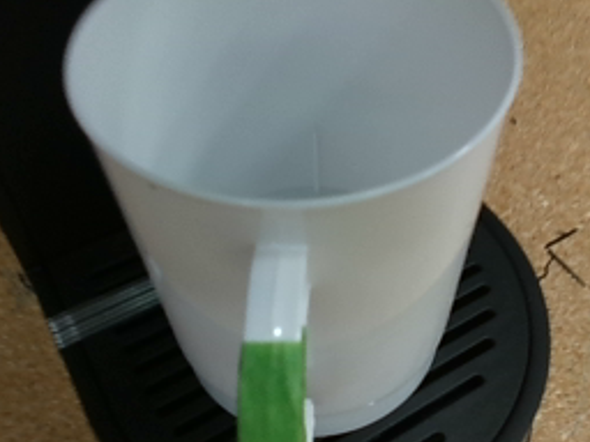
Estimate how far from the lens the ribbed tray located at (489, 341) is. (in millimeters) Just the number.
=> 176
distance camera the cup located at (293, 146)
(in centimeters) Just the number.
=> 17.9
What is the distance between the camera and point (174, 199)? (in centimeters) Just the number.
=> 9.9
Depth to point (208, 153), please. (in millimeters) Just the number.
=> 169
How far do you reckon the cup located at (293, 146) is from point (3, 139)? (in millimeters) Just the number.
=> 67
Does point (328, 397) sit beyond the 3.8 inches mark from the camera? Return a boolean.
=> true
